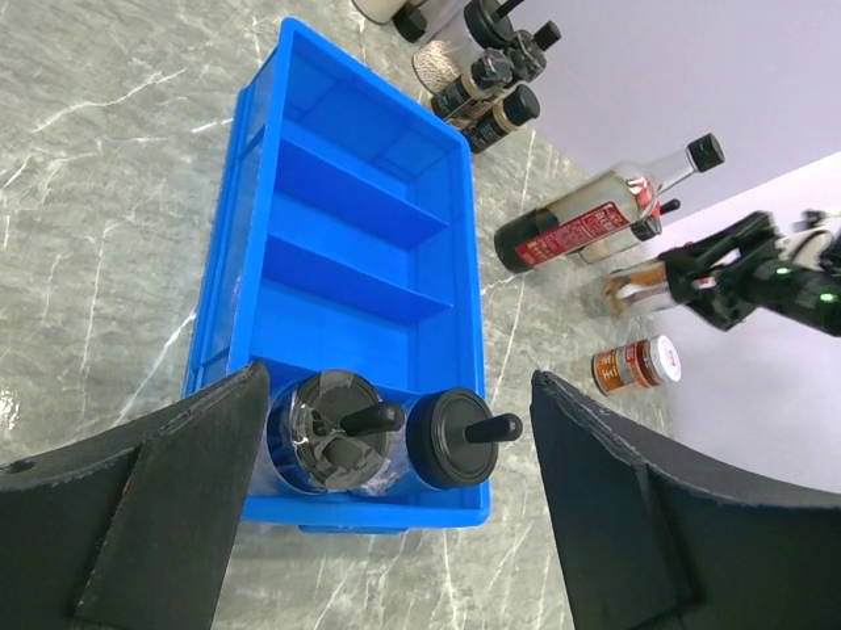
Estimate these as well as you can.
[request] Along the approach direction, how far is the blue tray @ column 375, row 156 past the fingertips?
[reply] Around 356 mm
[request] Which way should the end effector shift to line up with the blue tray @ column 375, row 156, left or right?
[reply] Left
